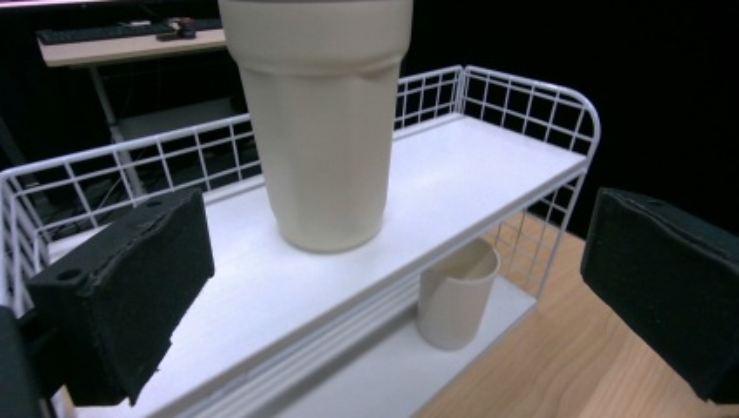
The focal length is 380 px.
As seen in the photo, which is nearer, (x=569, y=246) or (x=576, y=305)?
(x=576, y=305)

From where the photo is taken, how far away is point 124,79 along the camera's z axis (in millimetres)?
1684

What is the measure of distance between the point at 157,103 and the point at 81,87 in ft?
0.995

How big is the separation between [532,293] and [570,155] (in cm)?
20.8

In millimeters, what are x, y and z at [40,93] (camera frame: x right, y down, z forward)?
(-1392, -492, 1590)

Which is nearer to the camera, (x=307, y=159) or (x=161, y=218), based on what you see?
(x=161, y=218)

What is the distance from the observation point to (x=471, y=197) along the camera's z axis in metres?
0.278

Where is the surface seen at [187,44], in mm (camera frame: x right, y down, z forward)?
(-632, -572, 1302)

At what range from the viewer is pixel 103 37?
1339mm

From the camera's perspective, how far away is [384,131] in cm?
19.5

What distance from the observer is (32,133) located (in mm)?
1623

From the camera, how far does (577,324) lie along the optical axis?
0.436 metres

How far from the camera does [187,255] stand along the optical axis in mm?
80

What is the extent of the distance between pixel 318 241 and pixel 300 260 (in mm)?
16

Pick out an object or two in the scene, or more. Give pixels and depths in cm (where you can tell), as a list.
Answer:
- white wire rack [488,166]
- tall cream tumbler [326,131]: 17.5 cm
- small cream cup [454,296]: 33.6 cm

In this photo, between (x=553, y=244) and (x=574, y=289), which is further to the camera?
(x=553, y=244)

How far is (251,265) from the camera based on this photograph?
8.53 inches

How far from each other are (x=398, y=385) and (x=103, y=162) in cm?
206.6
